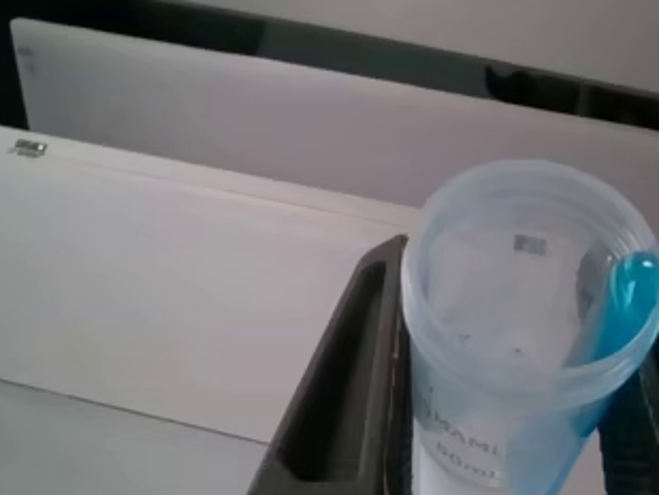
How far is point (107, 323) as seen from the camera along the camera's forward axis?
1.11m

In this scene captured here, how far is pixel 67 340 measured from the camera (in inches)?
45.65

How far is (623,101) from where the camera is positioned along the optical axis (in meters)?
1.46

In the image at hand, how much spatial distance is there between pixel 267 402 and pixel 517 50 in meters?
0.91

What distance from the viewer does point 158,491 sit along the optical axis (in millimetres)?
1138

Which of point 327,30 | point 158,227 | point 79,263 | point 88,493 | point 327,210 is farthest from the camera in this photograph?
point 327,30

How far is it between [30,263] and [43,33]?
1.287 ft

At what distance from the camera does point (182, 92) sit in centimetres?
118.5

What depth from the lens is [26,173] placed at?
3.349ft

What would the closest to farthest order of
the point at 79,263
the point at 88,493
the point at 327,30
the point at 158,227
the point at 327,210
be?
1. the point at 327,210
2. the point at 158,227
3. the point at 79,263
4. the point at 88,493
5. the point at 327,30

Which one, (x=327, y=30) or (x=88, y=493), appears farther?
(x=327, y=30)

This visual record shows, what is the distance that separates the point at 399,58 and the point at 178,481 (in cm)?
99.6

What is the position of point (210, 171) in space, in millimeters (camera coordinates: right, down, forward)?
(-156, -100, 972)

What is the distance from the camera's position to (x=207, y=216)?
0.96m

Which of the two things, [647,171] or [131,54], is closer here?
[647,171]

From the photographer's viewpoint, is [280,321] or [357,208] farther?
[280,321]

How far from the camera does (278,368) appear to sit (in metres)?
1.05

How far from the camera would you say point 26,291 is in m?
1.13

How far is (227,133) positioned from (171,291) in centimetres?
29.3

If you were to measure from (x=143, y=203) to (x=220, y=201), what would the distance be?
4.50 inches

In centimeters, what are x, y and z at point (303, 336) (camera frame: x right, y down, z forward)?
(-3.4, 12.9, 100.7)

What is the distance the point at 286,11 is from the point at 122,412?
924mm

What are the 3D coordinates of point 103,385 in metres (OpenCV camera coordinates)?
(-0.366, 0.229, 1.187)
